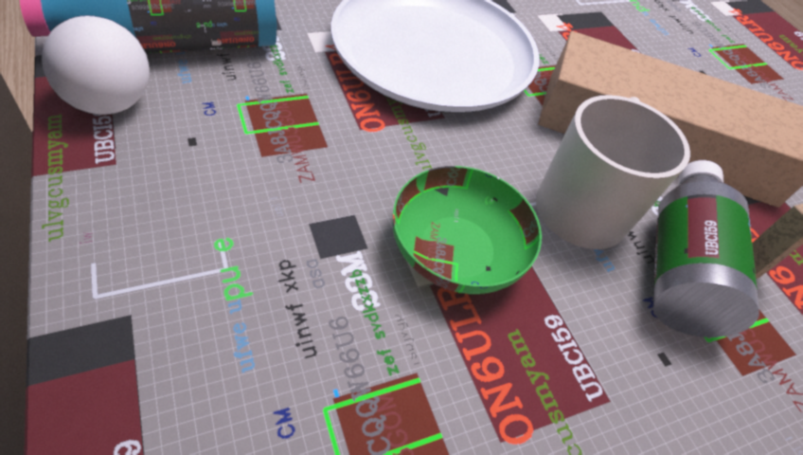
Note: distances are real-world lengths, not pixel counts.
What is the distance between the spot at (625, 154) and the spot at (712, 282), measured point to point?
Around 12.4 cm
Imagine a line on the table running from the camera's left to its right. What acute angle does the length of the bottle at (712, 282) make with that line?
Around 71°
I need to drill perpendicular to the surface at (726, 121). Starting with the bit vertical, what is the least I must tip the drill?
Around 0°
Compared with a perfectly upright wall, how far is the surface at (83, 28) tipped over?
Around 83°
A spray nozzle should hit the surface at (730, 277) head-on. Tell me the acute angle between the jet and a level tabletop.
Around 88°
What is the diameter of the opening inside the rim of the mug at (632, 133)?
Around 7.1 cm
